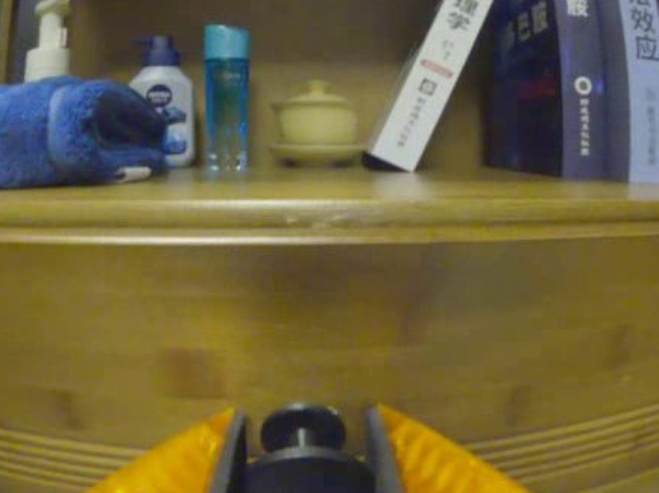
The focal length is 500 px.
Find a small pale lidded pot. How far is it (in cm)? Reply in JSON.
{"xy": [316, 120], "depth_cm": 39.4}
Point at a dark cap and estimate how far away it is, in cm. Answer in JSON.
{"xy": [160, 50], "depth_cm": 41.0}
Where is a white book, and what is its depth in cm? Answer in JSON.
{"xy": [450, 41], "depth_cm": 32.5}
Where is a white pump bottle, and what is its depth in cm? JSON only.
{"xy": [49, 41], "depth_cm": 37.2}
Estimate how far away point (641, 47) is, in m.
0.251
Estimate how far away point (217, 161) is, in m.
0.423
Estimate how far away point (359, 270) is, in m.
0.160
